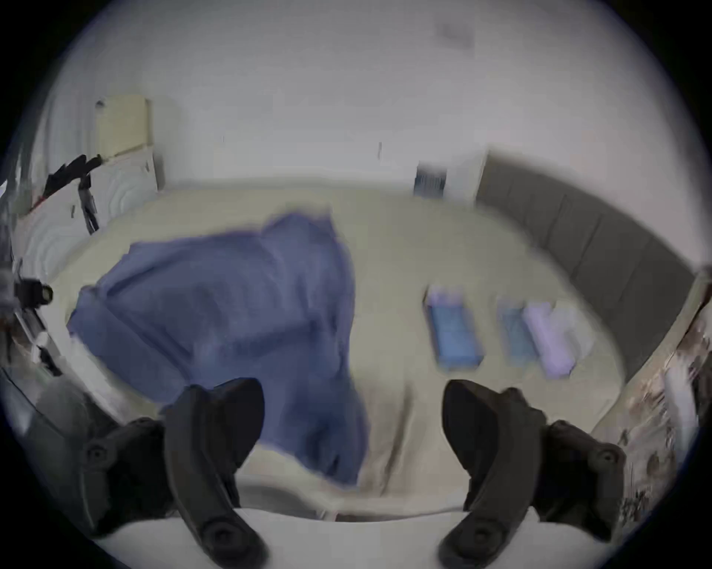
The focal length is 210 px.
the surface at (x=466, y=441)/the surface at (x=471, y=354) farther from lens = The surface at (x=471, y=354)
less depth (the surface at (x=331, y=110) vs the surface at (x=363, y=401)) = The surface at (x=363, y=401)
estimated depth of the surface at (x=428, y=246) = 21.0 inches
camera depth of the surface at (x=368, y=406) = 8.3 inches
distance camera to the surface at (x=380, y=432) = 7.4 inches
